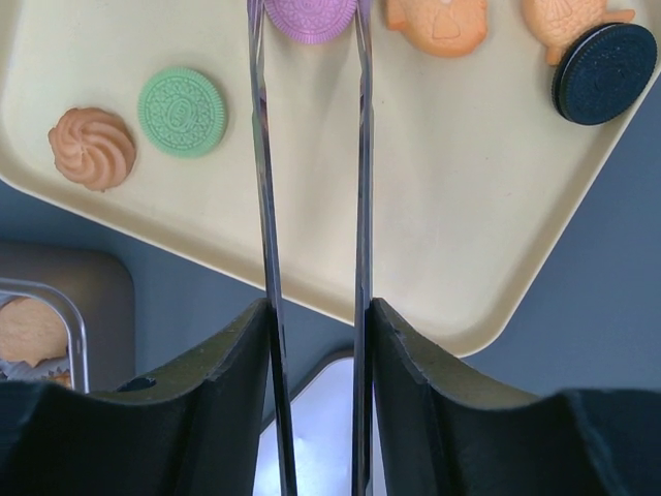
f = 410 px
To swap the places of the green sandwich cookie at 183,112 and the round pink sandwich cookie at 310,16, which way in the image must the green sandwich cookie at 183,112 move, right or left?
Right
If a detector's box slid from the round pink sandwich cookie at 310,16 onto the green sandwich cookie at 183,112 by mistake, did it slide left or right?
Left
Pushed sideways the long way to the frame's border, which border does the orange swirl biscuit hit, left or right?
Right
If you spun the picture half a turn, which of the round pink sandwich cookie at 310,16 or the orange swirl biscuit would sit lower in the frame?
The round pink sandwich cookie
If every pixel's x is replaced by the image width minus x, which side of the orange swirl biscuit does the black sandwich cookie at 604,74 land on, left or right?
Left
If you crop this photo from the top edge downward, is the round pink sandwich cookie at 310,16 the last of the two to be cut away, compared with the orange swirl biscuit?
No
